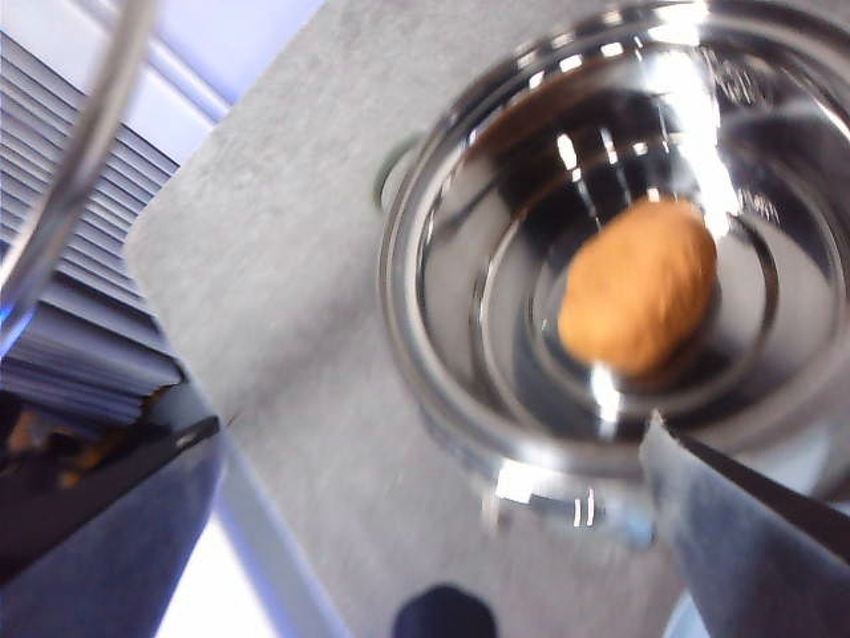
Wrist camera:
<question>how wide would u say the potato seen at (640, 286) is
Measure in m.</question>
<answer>0.089 m</answer>
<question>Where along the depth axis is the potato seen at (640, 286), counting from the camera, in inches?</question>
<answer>10.9 in</answer>
